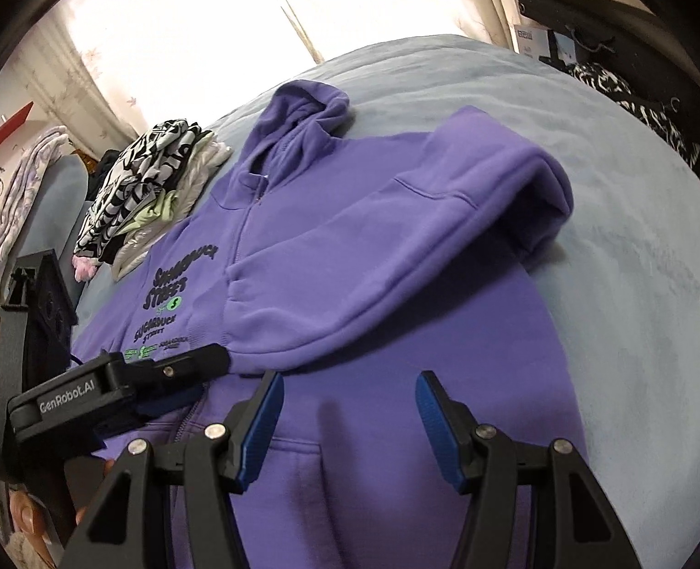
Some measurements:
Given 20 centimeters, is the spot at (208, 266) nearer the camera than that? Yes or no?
No
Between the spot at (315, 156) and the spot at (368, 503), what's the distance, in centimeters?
Looks like 36.9 centimeters.
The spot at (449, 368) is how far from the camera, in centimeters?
It's roughly 13.8 centimeters from the lens.
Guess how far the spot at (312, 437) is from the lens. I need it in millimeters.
142 millimeters from the camera.
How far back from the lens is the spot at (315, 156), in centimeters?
34.5 centimeters, roughly.
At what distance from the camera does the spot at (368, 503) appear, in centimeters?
Its depth is about 10.8 centimeters.
